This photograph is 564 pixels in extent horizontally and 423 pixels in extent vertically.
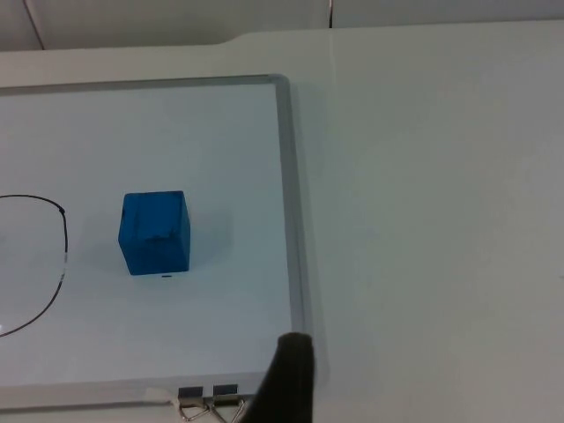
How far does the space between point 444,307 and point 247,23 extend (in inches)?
18.44

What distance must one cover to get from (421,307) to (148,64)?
1.477ft

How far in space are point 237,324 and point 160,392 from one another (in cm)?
7.5

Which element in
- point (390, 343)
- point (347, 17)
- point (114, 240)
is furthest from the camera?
point (347, 17)

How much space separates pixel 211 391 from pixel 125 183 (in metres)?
0.236

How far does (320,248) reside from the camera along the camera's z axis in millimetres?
473

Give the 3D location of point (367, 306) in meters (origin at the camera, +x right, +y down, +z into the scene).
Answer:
(0.069, 0.064, 0.433)

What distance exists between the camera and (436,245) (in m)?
0.472

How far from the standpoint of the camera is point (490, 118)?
0.581 m

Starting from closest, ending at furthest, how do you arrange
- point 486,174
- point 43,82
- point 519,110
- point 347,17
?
point 486,174 → point 519,110 → point 43,82 → point 347,17

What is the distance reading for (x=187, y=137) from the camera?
568 mm

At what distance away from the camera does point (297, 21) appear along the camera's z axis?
70.9 cm

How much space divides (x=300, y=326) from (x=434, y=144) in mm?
257

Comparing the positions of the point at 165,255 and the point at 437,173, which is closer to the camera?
the point at 165,255

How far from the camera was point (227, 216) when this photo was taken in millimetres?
495

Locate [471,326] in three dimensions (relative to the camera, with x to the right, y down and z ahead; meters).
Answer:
(0.148, 0.077, 0.419)

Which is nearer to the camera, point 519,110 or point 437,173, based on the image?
point 437,173

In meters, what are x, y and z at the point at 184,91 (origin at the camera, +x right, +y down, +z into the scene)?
(-0.111, -0.157, 0.622)

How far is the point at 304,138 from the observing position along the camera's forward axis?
0.569 metres

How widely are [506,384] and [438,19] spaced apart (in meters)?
0.508

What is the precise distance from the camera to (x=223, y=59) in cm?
67.1

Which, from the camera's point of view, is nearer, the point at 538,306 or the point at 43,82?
the point at 538,306

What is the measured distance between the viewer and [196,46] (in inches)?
27.27
